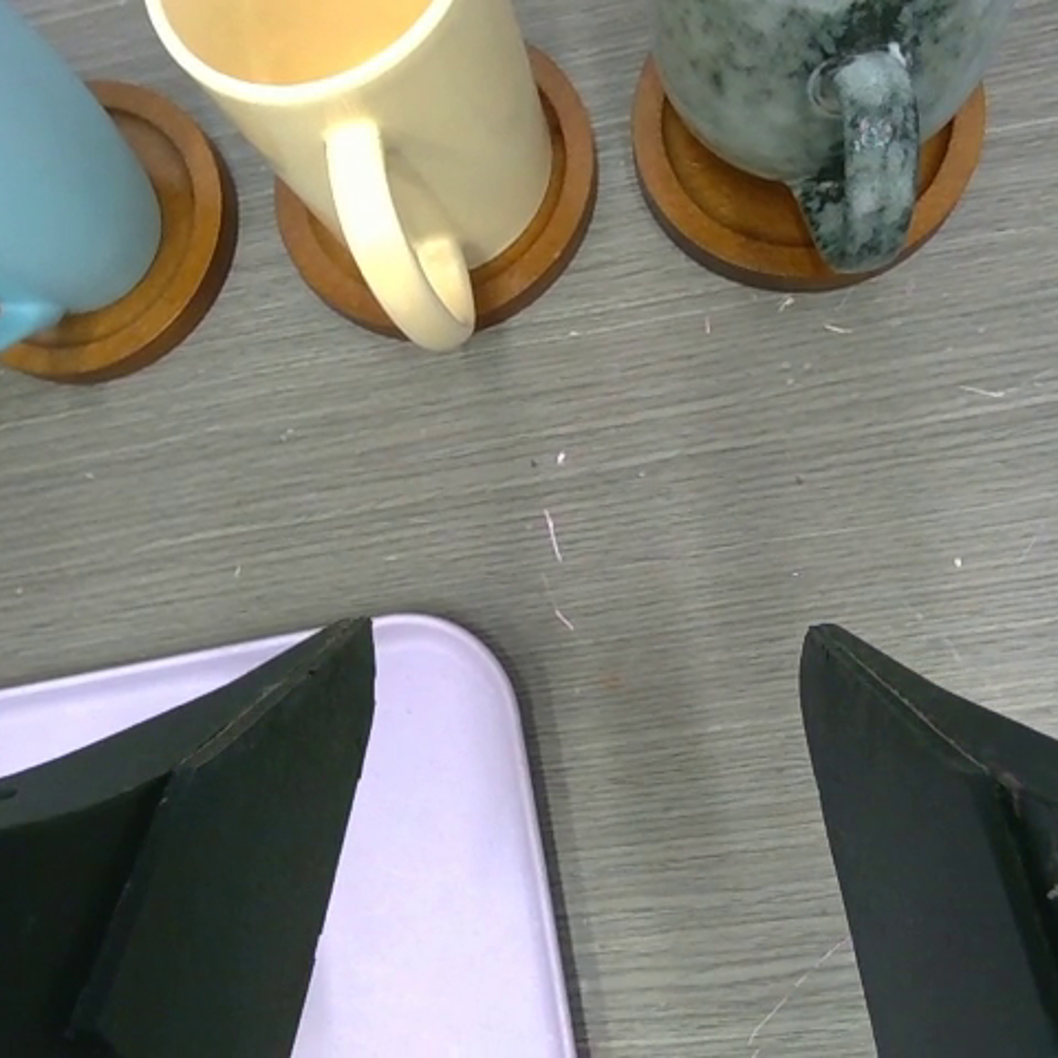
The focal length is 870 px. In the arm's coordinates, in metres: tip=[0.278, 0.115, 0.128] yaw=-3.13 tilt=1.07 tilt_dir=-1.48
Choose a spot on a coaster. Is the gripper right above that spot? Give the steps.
Coaster: pixel (106, 342)
Going straight down, the gripper lands at: (645, 670)
Error right in the image ≈ -0.180 m
Error up in the image ≈ 0.110 m
Image right, in the arm's axes = (cos(yaw), sin(yaw)) = (cos(-3.13), sin(-3.13)) = (-1.000, -0.012)
Image up, in the arm's axes = (-sin(yaw), cos(yaw)) = (0.012, -1.000)
Move = error right × image right + error up × image up = -0.180 × (-1.000, -0.012) + 0.110 × (0.012, -1.000) = (0.181, -0.108) m
New position = tip + move = (0.278, 0.115) + (0.181, -0.108) = (0.459, 0.007) m
Distance to move = √(0.181² + (-0.108)²) = 0.211 m
Lined up (within 0.02 m)? 0.211 ≥ 0.02, so no
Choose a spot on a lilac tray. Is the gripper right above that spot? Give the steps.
Lilac tray: pixel (439, 946)
Going straight down, the gripper lands at: (645, 670)
Error right in the image ≈ -0.063 m
Error up in the image ≈ -0.081 m
Image right, in the arm's axes = (cos(yaw), sin(yaw)) = (cos(-3.13), sin(-3.13)) = (-1.000, -0.012)
Image up, in the arm's axes = (-sin(yaw), cos(yaw)) = (0.012, -1.000)
Move = error right × image right + error up × image up = -0.063 × (-1.000, -0.012) + (-0.081) × (0.012, -1.000) = (0.062, 0.082) m
New position = tip + move = (0.278, 0.115) + (0.062, 0.082) = (0.340, 0.197) m
Distance to move = √(0.062² + 0.082²) = 0.103 m
Lined up (within 0.02 m)? 0.103 ≥ 0.02, so no
